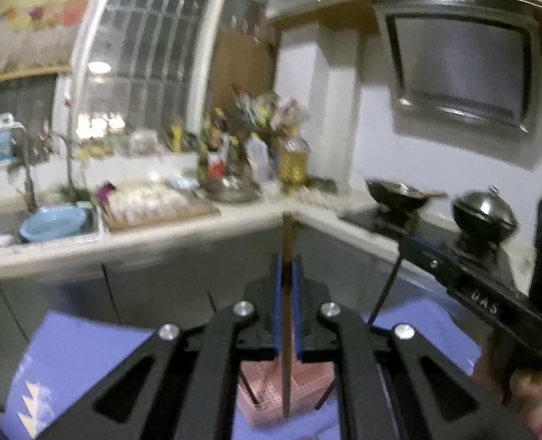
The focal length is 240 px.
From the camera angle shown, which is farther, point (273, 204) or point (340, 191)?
point (340, 191)

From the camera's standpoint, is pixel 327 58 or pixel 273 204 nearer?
pixel 273 204

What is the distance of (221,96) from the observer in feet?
3.891

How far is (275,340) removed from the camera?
6.9 cm

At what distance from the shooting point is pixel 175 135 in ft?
3.514

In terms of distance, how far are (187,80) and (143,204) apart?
2.888ft

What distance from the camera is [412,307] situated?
1.910 feet

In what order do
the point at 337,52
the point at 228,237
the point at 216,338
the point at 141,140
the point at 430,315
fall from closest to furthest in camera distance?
1. the point at 216,338
2. the point at 430,315
3. the point at 228,237
4. the point at 141,140
5. the point at 337,52

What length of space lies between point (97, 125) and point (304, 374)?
129.2cm

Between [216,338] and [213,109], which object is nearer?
[216,338]

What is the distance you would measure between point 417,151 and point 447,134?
188 millimetres

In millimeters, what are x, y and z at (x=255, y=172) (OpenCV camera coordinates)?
(-76, -227, 1133)

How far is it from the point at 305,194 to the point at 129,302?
0.867 meters

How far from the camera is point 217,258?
30.60 inches

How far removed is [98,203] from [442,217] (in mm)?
1517

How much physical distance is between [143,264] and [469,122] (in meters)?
1.329

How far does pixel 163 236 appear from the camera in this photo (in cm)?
62.4

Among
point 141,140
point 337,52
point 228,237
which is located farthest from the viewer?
point 337,52

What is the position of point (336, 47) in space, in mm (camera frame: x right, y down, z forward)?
(374, -1022, 1104)

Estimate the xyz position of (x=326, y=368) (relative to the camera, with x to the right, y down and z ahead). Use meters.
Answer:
(0.085, 0.240, 0.322)

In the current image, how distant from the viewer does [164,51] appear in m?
1.000

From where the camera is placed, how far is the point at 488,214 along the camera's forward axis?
1.752 feet

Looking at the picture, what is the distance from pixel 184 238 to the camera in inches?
26.31
